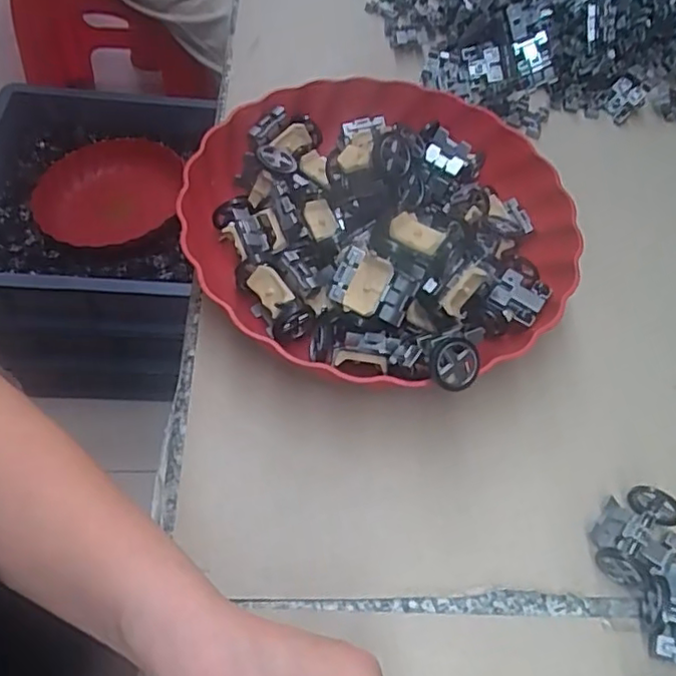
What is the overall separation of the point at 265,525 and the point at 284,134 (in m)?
0.26

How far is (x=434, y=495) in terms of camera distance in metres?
0.34

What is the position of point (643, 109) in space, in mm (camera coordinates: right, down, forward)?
(265, -198, 544)

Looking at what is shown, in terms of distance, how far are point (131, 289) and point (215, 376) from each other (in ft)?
1.84

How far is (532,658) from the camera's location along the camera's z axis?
306 mm

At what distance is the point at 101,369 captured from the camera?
3.660ft

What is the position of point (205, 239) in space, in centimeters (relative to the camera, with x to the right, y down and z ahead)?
(-8.4, -6.2, 39.5)

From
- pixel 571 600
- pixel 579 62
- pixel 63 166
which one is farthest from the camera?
pixel 63 166

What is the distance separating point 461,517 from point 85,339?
83.9 cm

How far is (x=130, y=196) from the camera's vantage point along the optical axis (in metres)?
1.08

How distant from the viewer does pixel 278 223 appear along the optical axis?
0.39m

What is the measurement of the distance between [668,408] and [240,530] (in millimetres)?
268

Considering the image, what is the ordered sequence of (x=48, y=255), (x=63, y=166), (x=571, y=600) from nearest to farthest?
(x=571, y=600)
(x=48, y=255)
(x=63, y=166)

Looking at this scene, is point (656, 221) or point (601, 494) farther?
point (656, 221)

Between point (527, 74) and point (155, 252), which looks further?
point (155, 252)

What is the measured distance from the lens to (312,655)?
0.24 metres

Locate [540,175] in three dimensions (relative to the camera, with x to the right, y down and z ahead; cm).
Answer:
(13.8, -11.1, 42.7)

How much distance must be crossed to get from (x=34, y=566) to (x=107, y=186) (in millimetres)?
973

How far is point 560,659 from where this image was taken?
307 millimetres

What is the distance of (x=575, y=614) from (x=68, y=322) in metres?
0.86

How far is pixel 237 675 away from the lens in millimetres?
237

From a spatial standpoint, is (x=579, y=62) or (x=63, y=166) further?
(x=63, y=166)

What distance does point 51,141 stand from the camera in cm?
117.5
